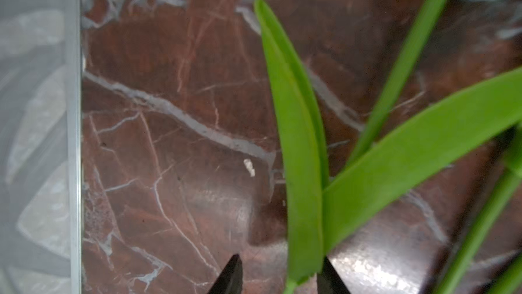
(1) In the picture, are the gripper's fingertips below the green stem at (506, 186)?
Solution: yes
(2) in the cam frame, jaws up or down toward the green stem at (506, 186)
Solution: up
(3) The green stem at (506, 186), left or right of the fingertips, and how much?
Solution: right 8.6 cm
